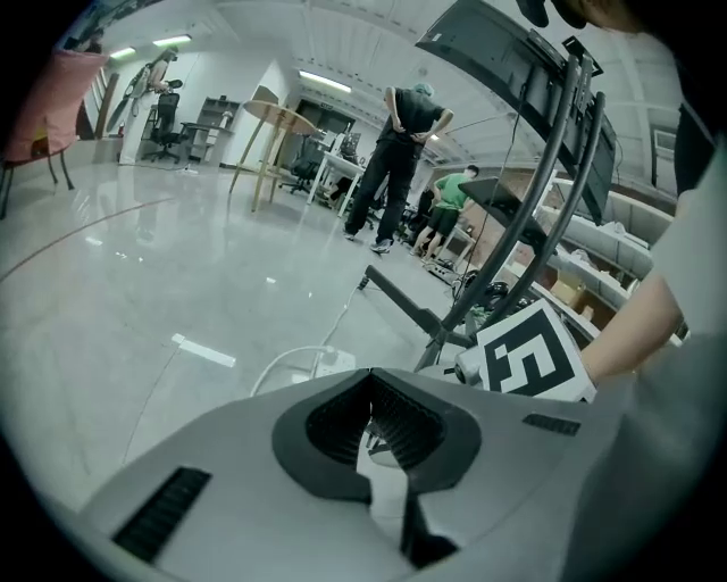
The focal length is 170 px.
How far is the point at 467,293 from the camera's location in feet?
1.70

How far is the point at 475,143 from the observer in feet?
10.01

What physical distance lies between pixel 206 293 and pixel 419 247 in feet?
8.85

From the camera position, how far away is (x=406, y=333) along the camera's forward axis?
672mm

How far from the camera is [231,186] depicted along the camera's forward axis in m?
1.16

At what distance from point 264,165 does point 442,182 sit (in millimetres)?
2428

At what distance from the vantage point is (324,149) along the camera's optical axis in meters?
4.36

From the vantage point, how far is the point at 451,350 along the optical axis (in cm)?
72.9

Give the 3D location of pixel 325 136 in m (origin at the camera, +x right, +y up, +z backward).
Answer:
(-1.286, 4.842, -4.442)

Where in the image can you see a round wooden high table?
(277, 115)

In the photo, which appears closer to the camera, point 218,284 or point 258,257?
point 218,284

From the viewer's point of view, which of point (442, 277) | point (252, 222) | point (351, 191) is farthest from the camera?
point (351, 191)

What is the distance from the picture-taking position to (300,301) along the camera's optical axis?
0.54 meters

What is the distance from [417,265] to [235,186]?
7.574 ft

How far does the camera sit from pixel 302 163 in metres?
2.44

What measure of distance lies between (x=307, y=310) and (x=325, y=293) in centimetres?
13.7

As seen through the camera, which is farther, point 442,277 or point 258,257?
point 442,277

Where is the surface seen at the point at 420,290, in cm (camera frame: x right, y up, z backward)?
(42.4, -3.0, -127.1)

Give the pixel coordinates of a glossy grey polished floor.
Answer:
[136, 263]
